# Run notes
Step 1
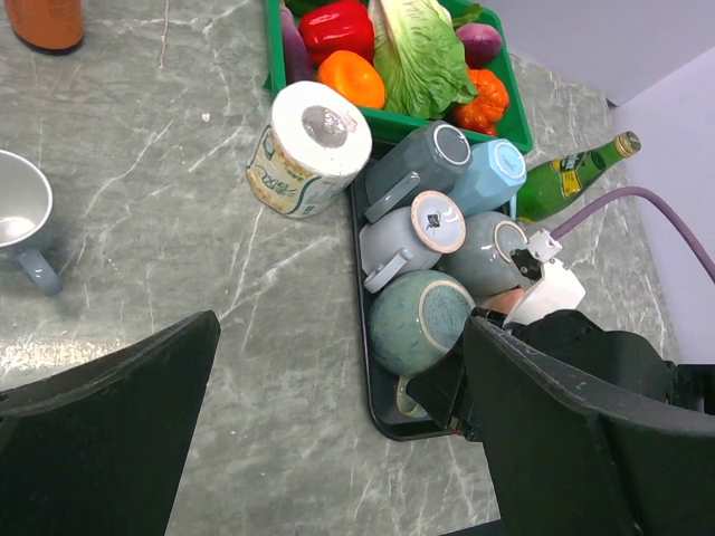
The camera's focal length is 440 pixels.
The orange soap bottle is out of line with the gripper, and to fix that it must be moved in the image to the right.
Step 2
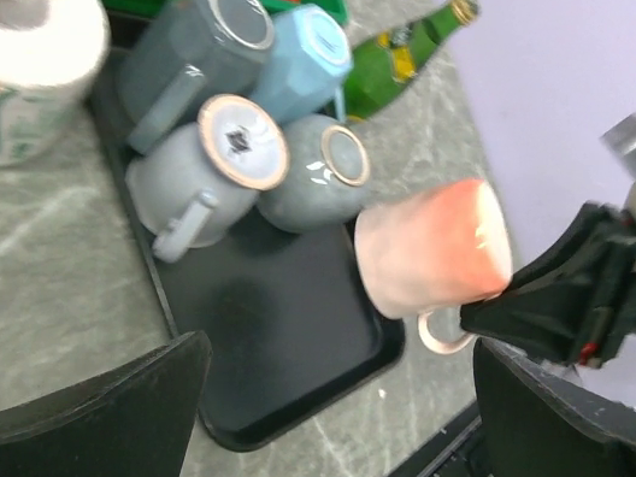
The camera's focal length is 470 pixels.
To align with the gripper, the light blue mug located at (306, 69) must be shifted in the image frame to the right.
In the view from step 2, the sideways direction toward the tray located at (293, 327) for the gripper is left.
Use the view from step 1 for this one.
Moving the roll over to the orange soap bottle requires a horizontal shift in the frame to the left.
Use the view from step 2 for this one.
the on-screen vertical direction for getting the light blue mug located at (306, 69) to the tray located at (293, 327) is down
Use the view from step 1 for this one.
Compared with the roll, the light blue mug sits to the left in the photo.
